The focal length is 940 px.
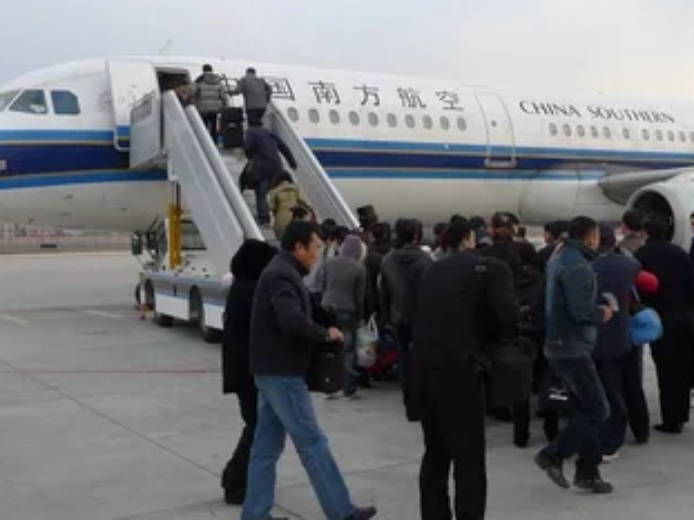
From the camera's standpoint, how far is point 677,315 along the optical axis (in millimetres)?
6637

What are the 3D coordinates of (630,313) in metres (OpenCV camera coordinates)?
(1.88, 0.36, 6.11)

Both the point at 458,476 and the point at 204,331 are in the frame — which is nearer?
the point at 458,476

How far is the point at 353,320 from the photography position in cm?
805

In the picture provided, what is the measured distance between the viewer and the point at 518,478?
18.6 feet

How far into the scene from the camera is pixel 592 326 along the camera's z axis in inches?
209

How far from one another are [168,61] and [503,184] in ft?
20.6

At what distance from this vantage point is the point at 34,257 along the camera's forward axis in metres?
40.9

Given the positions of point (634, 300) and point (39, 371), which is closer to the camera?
point (634, 300)

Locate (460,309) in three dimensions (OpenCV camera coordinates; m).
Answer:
(0.54, 0.24, 4.50)

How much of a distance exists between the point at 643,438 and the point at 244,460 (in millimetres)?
2782

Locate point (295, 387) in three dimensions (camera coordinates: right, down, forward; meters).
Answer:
(-0.25, 0.64, 4.84)

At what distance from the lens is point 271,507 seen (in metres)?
4.97

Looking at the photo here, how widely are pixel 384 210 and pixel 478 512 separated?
38.7ft

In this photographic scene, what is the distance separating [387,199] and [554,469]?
1070 centimetres

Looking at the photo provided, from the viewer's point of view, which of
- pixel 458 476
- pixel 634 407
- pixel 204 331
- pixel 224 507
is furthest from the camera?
pixel 204 331

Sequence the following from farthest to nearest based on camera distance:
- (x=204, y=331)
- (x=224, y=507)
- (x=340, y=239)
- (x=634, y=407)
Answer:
(x=204, y=331) > (x=340, y=239) > (x=634, y=407) > (x=224, y=507)

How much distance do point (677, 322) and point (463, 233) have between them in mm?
2497

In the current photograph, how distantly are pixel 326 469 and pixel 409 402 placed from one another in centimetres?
73

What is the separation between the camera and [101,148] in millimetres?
13700

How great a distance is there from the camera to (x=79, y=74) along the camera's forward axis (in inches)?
551

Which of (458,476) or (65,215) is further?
(65,215)

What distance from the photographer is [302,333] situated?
15.2ft
